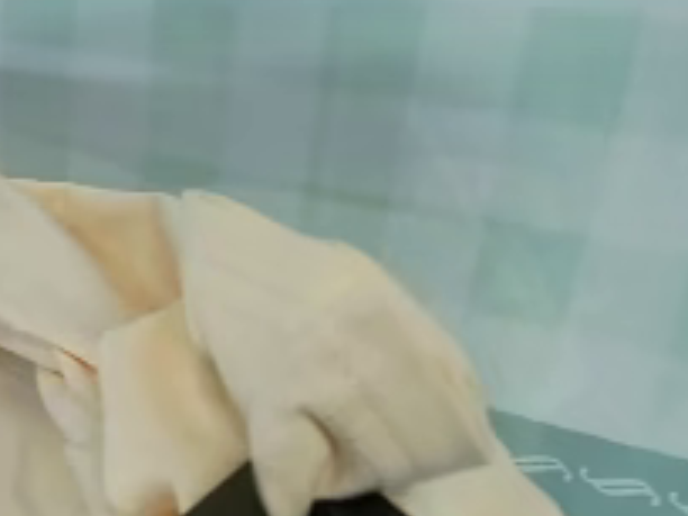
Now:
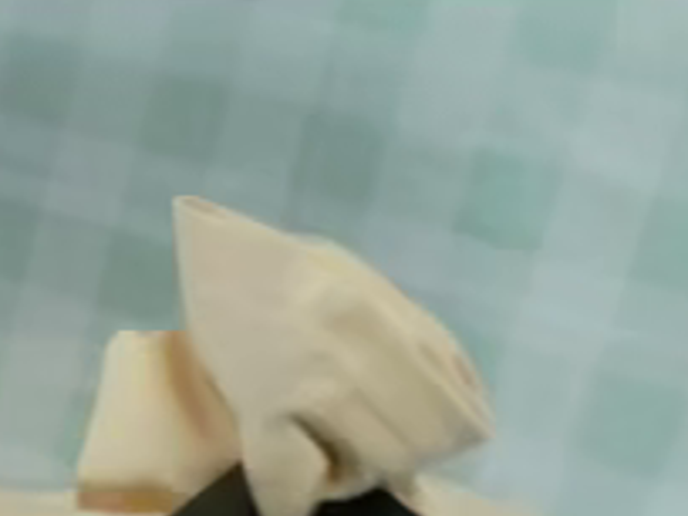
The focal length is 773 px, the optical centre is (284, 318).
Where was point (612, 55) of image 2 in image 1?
out of view
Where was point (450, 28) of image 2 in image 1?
out of view
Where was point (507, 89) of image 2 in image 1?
out of view
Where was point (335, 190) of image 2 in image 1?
out of view
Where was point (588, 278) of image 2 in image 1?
out of view
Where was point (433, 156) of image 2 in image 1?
out of view
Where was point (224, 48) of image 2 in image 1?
out of view
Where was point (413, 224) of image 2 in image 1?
out of view
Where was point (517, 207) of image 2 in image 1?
out of view
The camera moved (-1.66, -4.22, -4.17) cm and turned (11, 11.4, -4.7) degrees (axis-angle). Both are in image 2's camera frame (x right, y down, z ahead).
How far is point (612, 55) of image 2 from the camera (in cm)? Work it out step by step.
In image 1: out of view, so can't triangulate
Depth by eye ≈ 34.2 cm
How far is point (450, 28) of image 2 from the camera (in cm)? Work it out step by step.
In image 1: out of view, so can't triangulate
Depth by eye ≈ 35.2 cm
